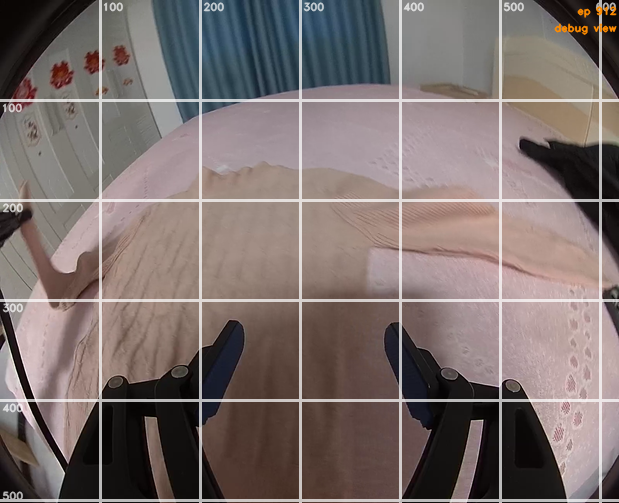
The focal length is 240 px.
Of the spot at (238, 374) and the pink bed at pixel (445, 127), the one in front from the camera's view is the spot at (238, 374).
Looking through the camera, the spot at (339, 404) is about 14.2cm away.
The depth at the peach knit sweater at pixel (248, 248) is 25.3cm.
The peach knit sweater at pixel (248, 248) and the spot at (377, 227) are 14.2cm apart.
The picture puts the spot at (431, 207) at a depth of 24.7cm.
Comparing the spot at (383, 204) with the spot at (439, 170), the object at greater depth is the spot at (439, 170).
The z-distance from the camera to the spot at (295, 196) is 31.3cm.
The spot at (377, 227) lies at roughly 25.3cm from the camera.
